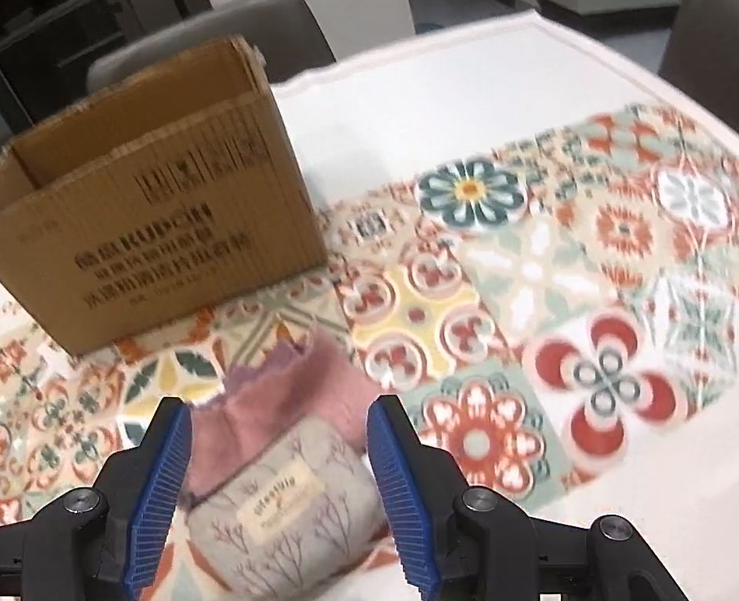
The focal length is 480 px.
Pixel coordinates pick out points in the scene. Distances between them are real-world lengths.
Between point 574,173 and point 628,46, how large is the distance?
2.322 metres

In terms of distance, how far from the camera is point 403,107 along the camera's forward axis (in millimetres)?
503

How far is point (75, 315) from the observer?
31.4 cm

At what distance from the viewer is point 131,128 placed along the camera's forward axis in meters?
0.364

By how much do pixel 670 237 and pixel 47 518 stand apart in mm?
405

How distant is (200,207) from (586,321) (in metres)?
0.264

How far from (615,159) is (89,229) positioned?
43.8 cm

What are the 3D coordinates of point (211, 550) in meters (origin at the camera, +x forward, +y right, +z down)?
(0.222, -0.079, 0.136)

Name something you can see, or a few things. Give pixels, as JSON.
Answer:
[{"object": "round table", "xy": [738, 563]}]

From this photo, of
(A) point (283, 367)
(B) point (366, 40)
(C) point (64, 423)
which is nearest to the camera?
(A) point (283, 367)

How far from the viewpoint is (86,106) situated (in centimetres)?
33.6

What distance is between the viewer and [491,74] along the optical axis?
0.523 m

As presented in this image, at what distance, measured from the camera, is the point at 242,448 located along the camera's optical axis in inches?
10.49

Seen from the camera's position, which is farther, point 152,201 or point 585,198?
point 585,198

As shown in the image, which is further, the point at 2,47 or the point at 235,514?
the point at 2,47

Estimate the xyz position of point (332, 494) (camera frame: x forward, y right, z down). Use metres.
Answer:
(0.231, -0.016, 0.099)

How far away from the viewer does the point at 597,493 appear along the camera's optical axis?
23.0 centimetres

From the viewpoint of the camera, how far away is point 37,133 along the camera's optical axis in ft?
1.081
